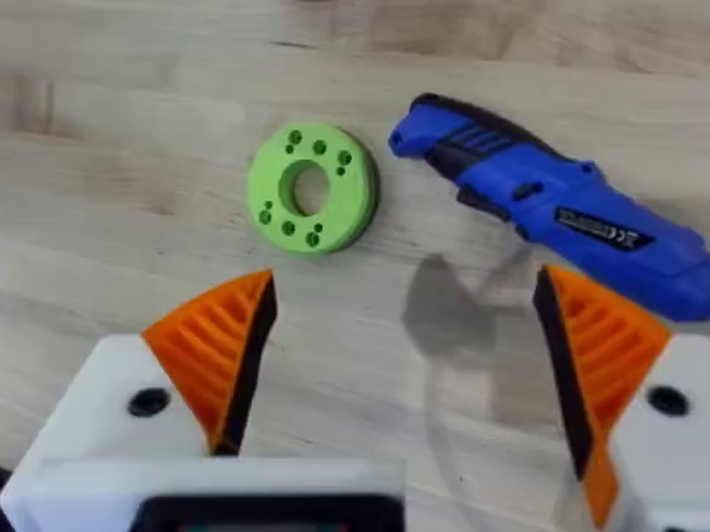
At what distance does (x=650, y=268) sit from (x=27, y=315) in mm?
477

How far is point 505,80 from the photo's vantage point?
13.07 inches

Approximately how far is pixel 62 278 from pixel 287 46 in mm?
265

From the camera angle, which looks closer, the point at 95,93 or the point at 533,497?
the point at 533,497

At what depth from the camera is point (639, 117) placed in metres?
0.305

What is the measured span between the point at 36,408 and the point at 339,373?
280 millimetres

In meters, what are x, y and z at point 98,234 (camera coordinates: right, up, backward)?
(-0.204, 0.026, -0.449)

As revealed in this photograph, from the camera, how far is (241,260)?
0.402 m

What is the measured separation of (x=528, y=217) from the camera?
289 millimetres

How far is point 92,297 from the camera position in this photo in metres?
0.453

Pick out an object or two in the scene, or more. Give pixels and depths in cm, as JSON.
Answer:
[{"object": "blue pen-shaped electric screwdriver", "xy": [565, 222], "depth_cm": 27.9}]

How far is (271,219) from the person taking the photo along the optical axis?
370mm

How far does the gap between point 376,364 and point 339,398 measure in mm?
37

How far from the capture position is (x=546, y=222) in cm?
28.5

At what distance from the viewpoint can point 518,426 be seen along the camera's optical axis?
335 millimetres

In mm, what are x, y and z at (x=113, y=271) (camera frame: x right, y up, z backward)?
(-191, -4, -445)

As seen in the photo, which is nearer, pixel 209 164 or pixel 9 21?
pixel 209 164

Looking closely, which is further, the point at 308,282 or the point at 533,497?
the point at 308,282
